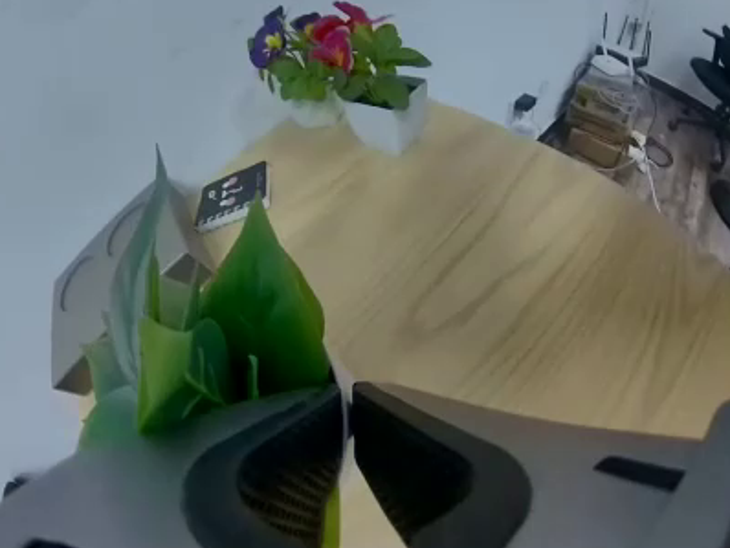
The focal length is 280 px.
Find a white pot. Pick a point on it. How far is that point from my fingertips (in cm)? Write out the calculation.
Where the fingertips would meet: at (363, 381), depth ≈ 11.0 cm
White pot: at (389, 131), depth ≈ 26.9 cm
Forward = object depth - fingertip depth = 26.9 - 11.0 = 15.9 cm
Right of the fingertips ≈ 3.9 cm
Down from the fingertips ≈ -18.1 cm
Total distance = sqrt(forward^2 + right^2 + down^2) = sqrt(15.9^2 + 3.9^2 + (-18.1)^2) = 24.4 cm
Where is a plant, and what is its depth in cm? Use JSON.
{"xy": [316, 55], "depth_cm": 23.9}
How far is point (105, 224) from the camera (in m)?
0.315
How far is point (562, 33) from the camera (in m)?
0.712
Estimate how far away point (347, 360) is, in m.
0.198
